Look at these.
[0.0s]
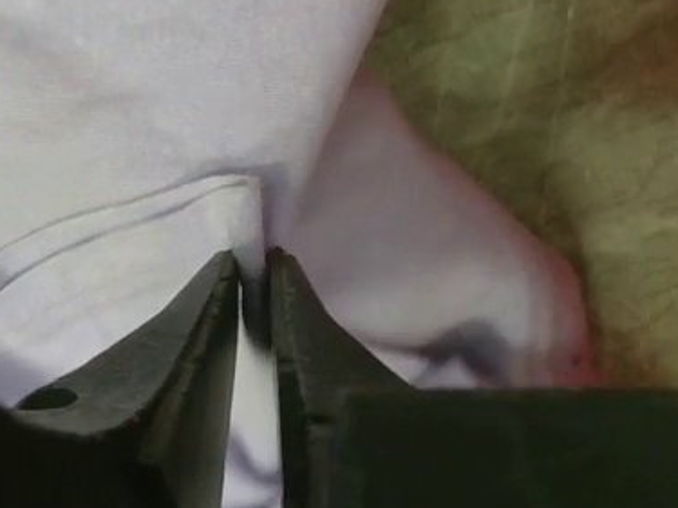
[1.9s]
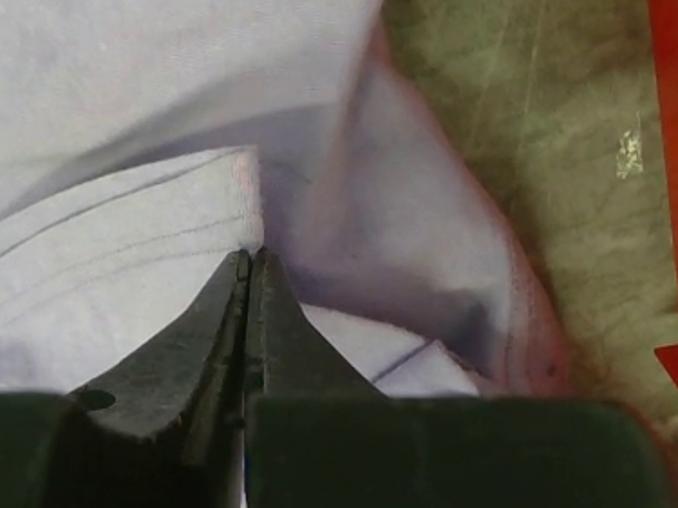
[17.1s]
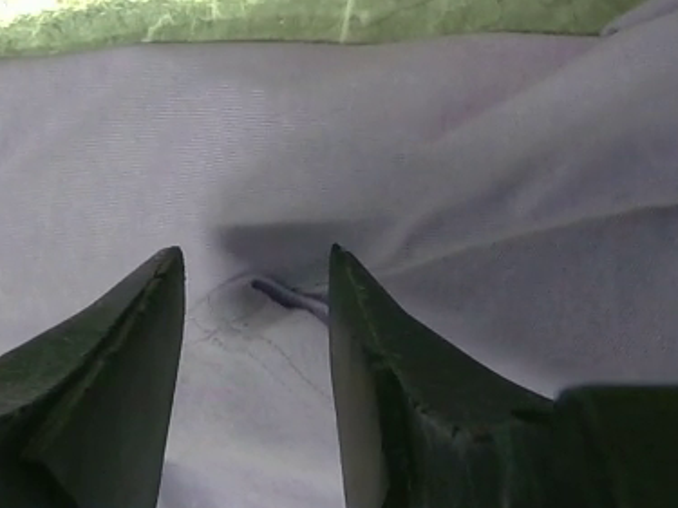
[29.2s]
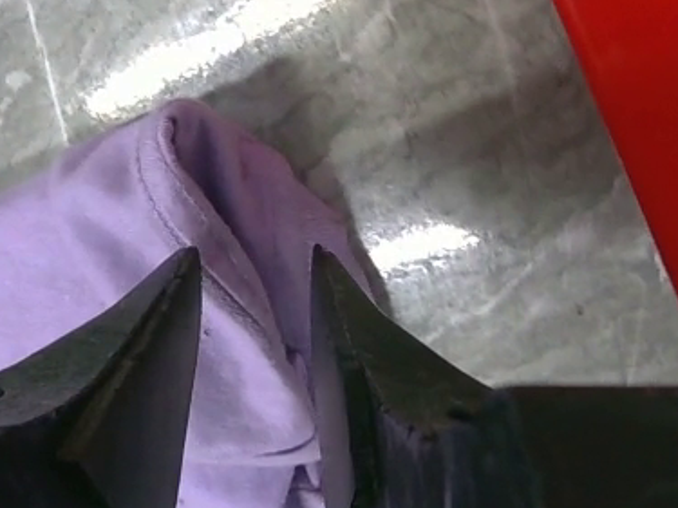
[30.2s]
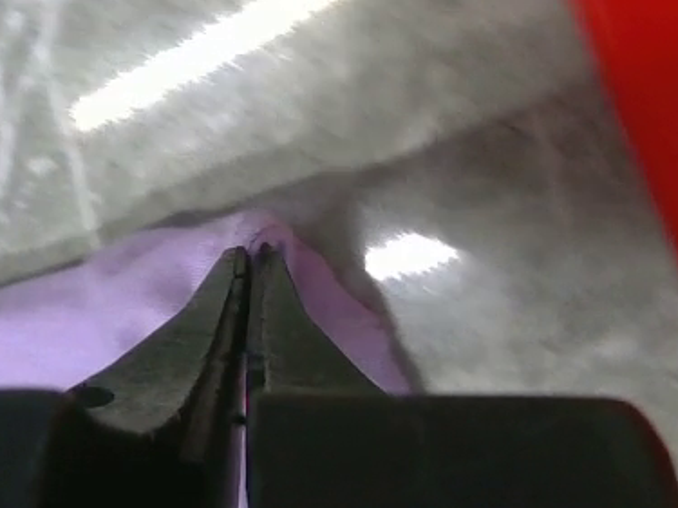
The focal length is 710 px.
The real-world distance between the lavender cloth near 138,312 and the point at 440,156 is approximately 96 millimeters.
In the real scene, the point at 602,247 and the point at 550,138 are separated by 27 millimeters, point to point.
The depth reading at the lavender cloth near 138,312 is 199 millimeters.
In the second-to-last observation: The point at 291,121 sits 176 millimeters from the camera.
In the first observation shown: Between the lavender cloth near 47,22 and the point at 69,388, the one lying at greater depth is the lavender cloth near 47,22.
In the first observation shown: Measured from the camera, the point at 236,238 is 202 millimeters away.
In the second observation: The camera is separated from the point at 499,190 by 216 millimeters.
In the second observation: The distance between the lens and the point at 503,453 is 34 millimeters.
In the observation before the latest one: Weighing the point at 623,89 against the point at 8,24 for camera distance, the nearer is the point at 623,89.
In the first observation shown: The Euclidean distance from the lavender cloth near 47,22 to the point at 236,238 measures 80 millimeters.
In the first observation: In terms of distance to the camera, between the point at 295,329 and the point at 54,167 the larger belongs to the point at 54,167.
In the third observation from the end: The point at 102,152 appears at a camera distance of 172 millimeters.
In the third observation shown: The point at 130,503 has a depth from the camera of 104 millimeters.
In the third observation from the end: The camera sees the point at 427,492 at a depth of 53 millimeters.
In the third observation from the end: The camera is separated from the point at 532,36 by 145 millimeters.
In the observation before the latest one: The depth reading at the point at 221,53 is 174 millimeters.
